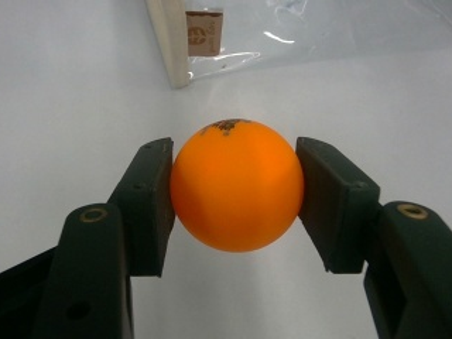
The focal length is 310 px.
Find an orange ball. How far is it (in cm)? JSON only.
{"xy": [236, 185], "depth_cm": 8.6}
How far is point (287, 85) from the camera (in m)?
0.19
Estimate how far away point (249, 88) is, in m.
0.20
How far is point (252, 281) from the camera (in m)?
0.17
